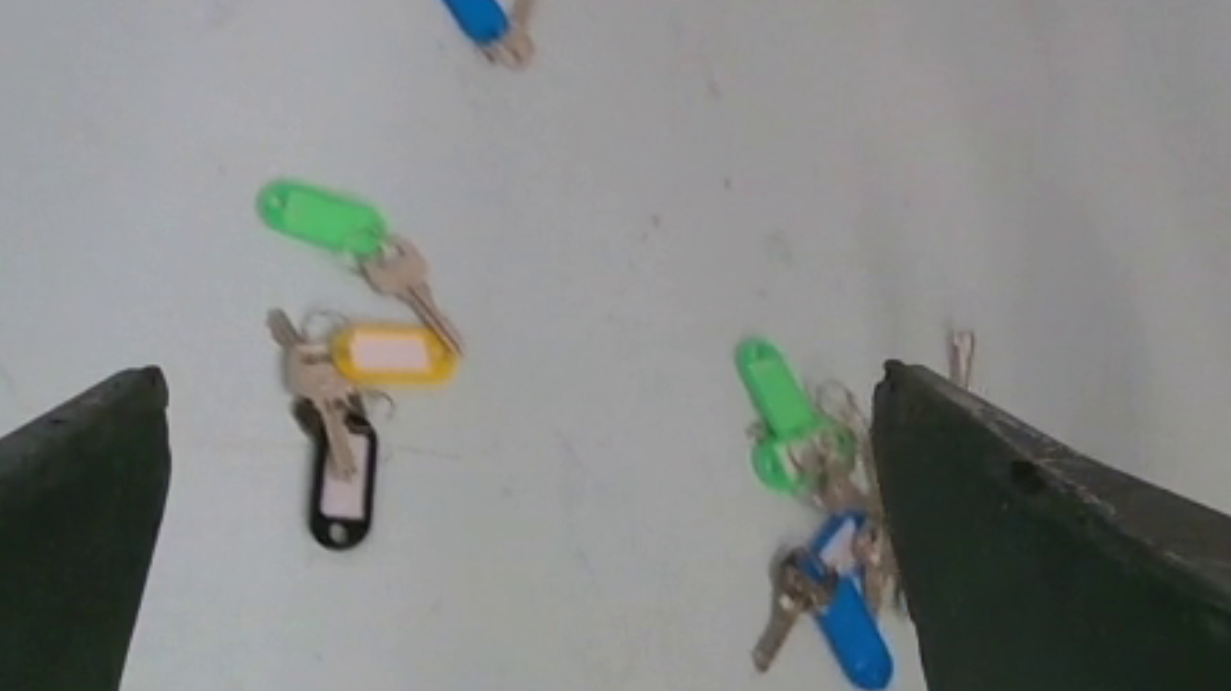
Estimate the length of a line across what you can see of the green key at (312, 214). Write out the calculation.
Physical span ~ 5.0 cm
Endpoints: (259, 200), (385, 235)
Span in the image = sqrt((385 - 259)**2 + (235 - 200)**2) = 131 px
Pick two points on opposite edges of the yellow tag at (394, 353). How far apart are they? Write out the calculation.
Physical span ~ 4.5 cm
Endpoints: (333, 353), (449, 353)
Span in the image = 449 - 333 = 116 px
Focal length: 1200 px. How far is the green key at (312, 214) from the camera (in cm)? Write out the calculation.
Distance from the camera = focal length * physical span / span in the image = 1200 * 5.0 / 131 = 45.8 cm
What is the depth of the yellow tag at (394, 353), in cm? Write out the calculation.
Distance from the camera = focal length * physical span / span in the image = 1200 * 4.5 / 116 = 46.6 cm
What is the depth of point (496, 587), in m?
0.429
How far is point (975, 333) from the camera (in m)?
0.576
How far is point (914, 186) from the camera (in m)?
0.602
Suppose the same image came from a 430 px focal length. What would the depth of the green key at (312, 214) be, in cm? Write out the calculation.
Distance from the camera = focal length * physical span / span in the image = 430 * 5.0 / 131 = 16.4 cm
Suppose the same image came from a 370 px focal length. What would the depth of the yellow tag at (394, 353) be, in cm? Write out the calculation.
Distance from the camera = focal length * physical span / span in the image = 370 * 4.5 / 116 = 14.4 cm
